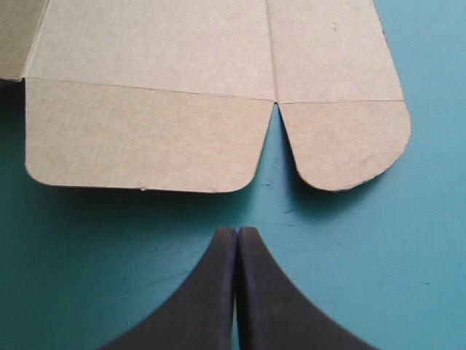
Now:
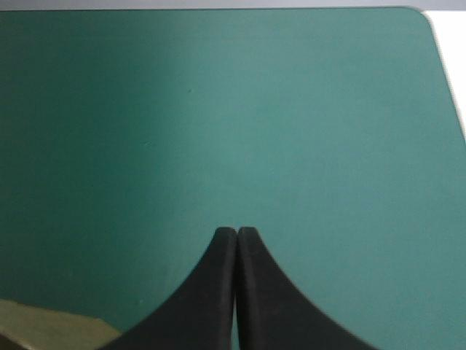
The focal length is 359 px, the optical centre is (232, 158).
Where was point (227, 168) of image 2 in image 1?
out of view
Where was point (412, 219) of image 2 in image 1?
out of view
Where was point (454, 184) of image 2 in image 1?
out of view
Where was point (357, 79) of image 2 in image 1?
out of view
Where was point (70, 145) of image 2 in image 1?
out of view
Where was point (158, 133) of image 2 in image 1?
out of view
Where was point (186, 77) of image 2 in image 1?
out of view
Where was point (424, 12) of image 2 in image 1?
out of view
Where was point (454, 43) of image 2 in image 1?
out of view
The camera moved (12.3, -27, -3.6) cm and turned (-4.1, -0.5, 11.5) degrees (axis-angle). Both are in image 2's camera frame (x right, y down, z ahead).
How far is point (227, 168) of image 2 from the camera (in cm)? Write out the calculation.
In image 1: out of view, so can't triangulate
Depth ≈ 39.0 cm
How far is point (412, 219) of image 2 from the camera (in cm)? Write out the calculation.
In image 1: out of view, so can't triangulate
Depth ≈ 34.9 cm
